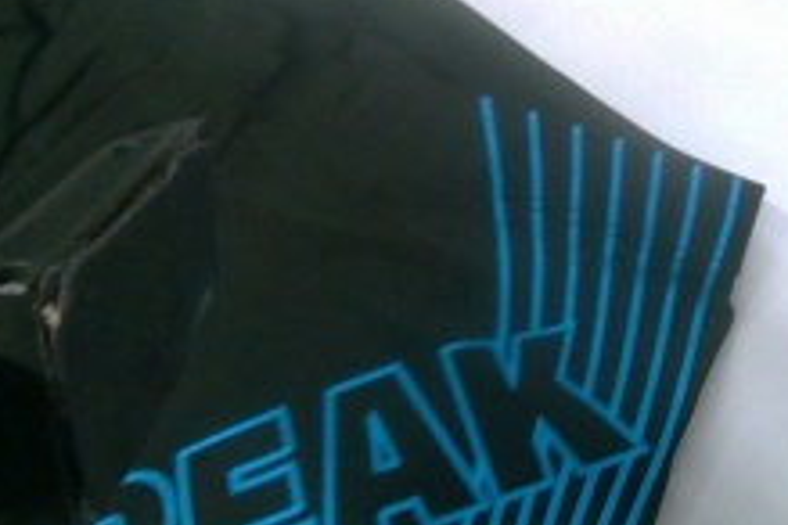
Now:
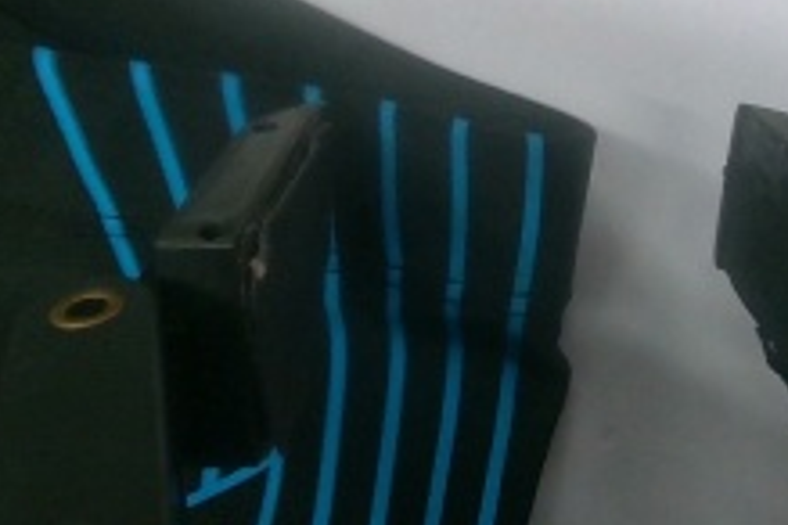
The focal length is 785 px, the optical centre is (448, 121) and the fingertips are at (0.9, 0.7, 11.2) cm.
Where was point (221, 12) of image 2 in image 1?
[548, 98]
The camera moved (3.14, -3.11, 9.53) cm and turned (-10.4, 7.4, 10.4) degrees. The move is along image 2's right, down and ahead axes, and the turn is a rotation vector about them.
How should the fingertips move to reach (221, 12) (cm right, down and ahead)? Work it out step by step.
Match in image 1: (548, 98)
Lens distortion: small
Corrected for the turn = (548, 98) rotated by (10.4, -7.4, -10.4) degrees = (429, -55)
Parallax in x = 429 - 221 = 208 px
Pixels from centre = 429 - 448 = -19 px
Depth = (focal length * move right - pixels from centre * move ahead) / parallax = (785 * 3.14 - (-19) * 9.53) / 208 = (2464.9 - (-181.07)) / 208 = 2645.97 / 208 = 12.7 cm
Right of the camera = (x - centre x) * depth / focal length = (221 - 448) * 12.7 / 785 = -3.7 cm
Down from the camera = (y - centre y) * depth / focal length = (12 - 121) * 12.7 / 785 = -1.8 cm
Offset = (right, down, depth) - fingertips = (-3.7, -1.8, 12.7) - (0.9, 0.7, 11.2) = (-4.6, -2.5, 1.5) cm
Between the fingers? no
